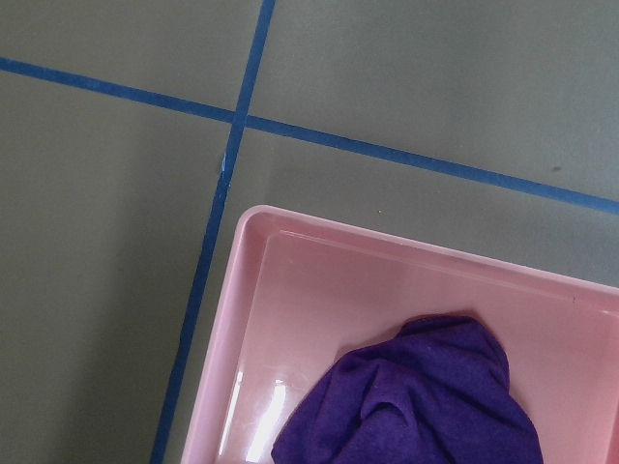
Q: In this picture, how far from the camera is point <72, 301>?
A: Looks like 13.9 in.
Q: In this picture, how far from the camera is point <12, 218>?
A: Looks like 14.0 in.
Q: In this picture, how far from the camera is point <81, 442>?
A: Looks like 13.8 in.
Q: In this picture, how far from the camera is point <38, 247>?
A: Looks like 14.0 in.
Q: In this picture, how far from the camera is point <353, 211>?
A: Looks like 14.2 in.
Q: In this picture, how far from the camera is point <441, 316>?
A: Looks like 13.9 in.
